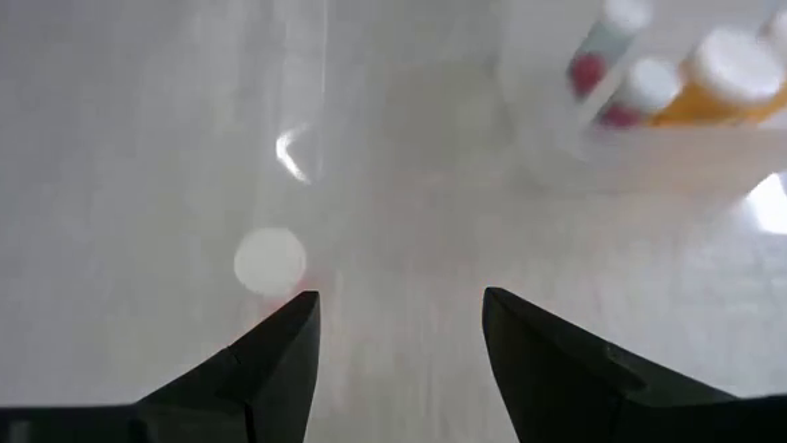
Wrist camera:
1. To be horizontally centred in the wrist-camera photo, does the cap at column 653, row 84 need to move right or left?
Left
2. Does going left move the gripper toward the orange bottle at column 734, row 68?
No
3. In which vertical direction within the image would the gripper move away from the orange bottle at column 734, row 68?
Down
